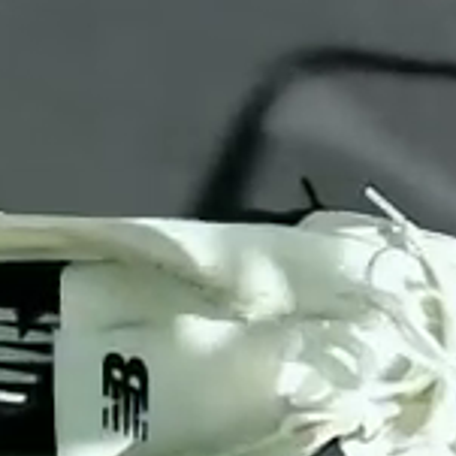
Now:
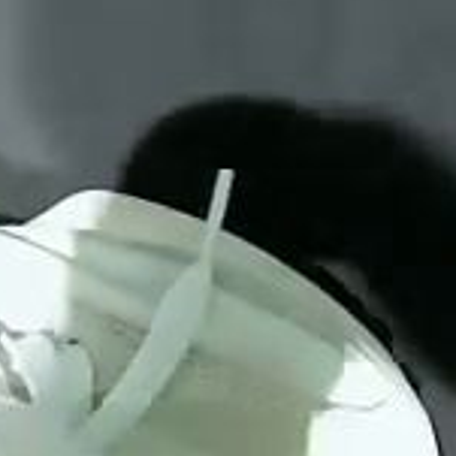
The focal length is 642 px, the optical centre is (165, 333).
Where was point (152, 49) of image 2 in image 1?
[327, 114]
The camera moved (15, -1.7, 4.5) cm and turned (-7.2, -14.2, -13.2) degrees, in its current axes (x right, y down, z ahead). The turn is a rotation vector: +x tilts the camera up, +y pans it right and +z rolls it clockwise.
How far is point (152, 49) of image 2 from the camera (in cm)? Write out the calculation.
Match in image 1: (327, 114)
Lens distortion: too large to triangulate
Estimated depth ≈ 16.5 cm
